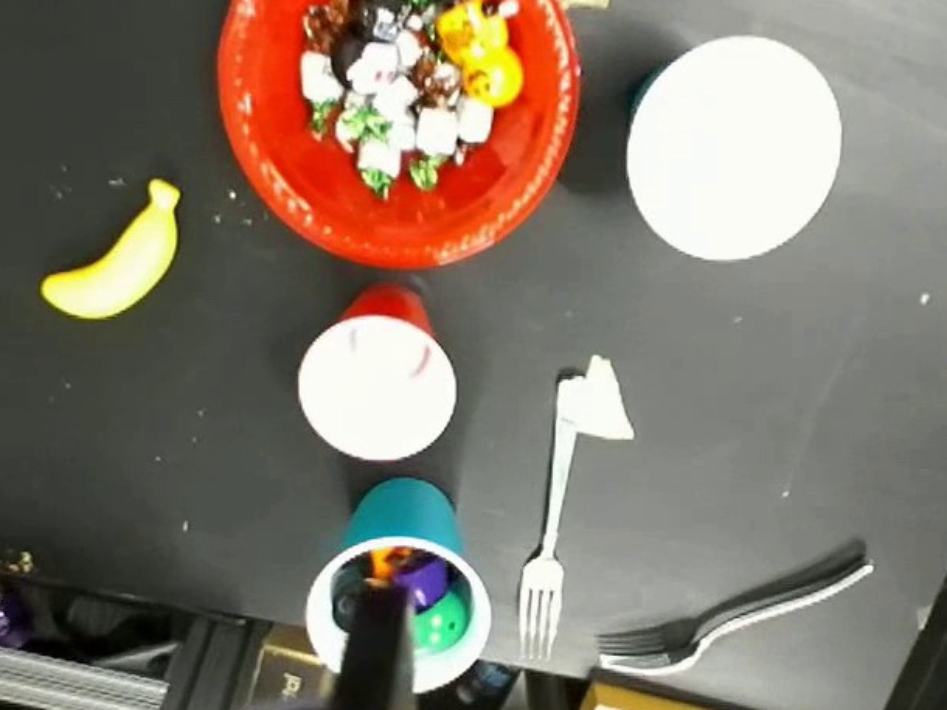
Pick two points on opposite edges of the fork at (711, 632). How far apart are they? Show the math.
Real size ≈ 15.9 cm
Edge pixels: (602, 665), (833, 596)
Apparent size = √((833 − 602)² + (665 − 596)²) = 241 px
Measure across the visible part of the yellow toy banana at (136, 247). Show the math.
Real size ≈ 8.3 cm
Edge pixels: (67, 313), (175, 212)
Apparent size = √((175 − 67)² + (313 − 212)²) = 148 px
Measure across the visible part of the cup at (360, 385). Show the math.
Real size ≈ 7.8 cm
Edge pixels: (304, 412), (440, 348)
Apparent size = √((440 − 304)² + (412 − 348)²) = 150 px
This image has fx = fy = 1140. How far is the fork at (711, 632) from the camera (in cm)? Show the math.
Depth = focal length × real size ÷ apparent size = 1140 × 15.9 ÷ 241 = 75.2 cm
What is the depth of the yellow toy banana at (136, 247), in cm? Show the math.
Depth = focal length × real size ÷ apparent size = 1140 × 8.3 ÷ 148 = 63.9 cm
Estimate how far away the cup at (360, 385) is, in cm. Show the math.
Depth = focal length × real size ÷ apparent size = 1140 × 7.8 ÷ 150 = 59.3 cm
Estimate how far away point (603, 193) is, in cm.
64.2
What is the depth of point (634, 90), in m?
0.621
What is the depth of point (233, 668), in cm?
76.7
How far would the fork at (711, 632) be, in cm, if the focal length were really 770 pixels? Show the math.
Depth = focal length × real size ÷ apparent size = 770 × 15.9 ÷ 241 = 50.8 cm
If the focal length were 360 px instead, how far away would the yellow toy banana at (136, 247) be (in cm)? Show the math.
Depth = focal length × real size ÷ apparent size = 360 × 8.3 ÷ 148 = 20.2 cm
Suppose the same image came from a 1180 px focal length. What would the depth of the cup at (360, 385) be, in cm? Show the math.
Depth = focal length × real size ÷ apparent size = 1180 × 7.8 ÷ 150 = 61.4 cm
